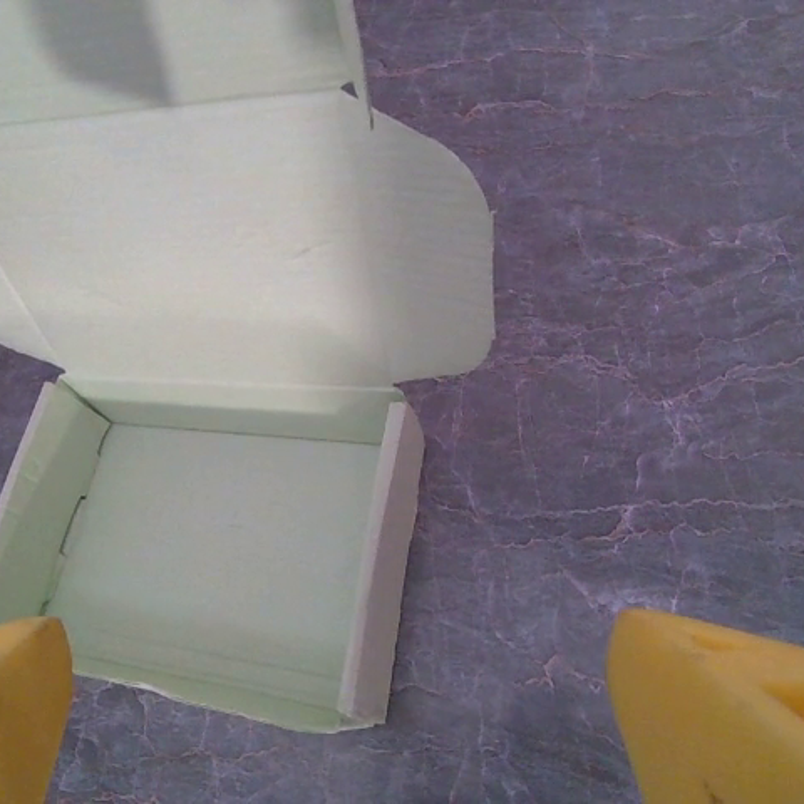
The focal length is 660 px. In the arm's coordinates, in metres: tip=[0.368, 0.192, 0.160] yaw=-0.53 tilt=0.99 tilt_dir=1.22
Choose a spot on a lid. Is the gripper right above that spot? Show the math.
Lid: at (123, 226)
Spot straight below the gripper: (452, 711)
Offset right in the image ≈ -0.075 m
Offset up in the image ≈ 0.129 m
Image right, in the arm's axes = (cos(yaw), sin(yaw)) = (cos(-0.53), sin(-0.53)) = (0.863, -0.506)
Image up, in the arm's axes = (-sin(yaw), cos(yaw)) = (0.506, 0.863)
Move = offset right × image right + offset up × image up = -0.075 × (0.863, -0.506) + 0.129 × (0.506, 0.863) = (0.001, 0.149) m
Target = tip + move = (0.368, 0.192) + (0.001, 0.149) = (0.369, 0.341) m
Length of the move = √(0.001² + 0.149²) = 0.149 m
Lined up (within 0.02 m)? 0.149 ≥ 0.02, so no
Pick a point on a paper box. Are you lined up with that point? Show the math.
Paper box: at (156, 201)
Spot straight below the gripper: (452, 711)
Offset right in the image ≈ -0.060 m
Offset up in the image ≈ 0.127 m
Image right, in the arm's axes = (cos(yaw), sin(yaw)) = (cos(-0.53), sin(-0.53)) = (0.863, -0.506)
Image up, in the arm's axes = (-sin(yaw), cos(yaw)) = (0.506, 0.863)
Move = offset right × image right + offset up × image up = -0.060 × (0.863, -0.506) + 0.127 × (0.506, 0.863) = (0.012, 0.140) m
Target = tip + move = (0.368, 0.192) + (0.012, 0.140) = (0.380, 0.332) m
Length of the move = √(0.012² + 0.140²) = 0.141 m
Lined up (within 0.02 m)? 0.141 ≥ 0.02, so no
